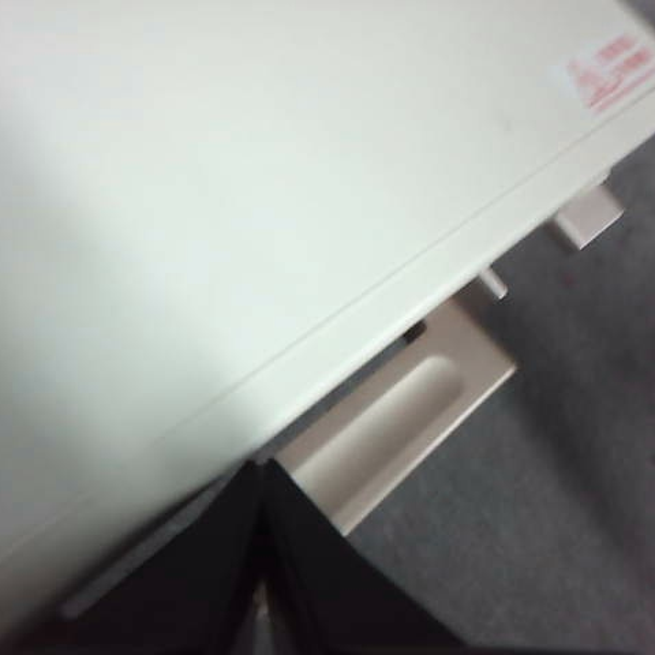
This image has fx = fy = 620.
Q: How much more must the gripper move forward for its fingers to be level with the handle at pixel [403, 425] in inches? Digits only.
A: 1
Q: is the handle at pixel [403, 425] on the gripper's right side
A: Yes
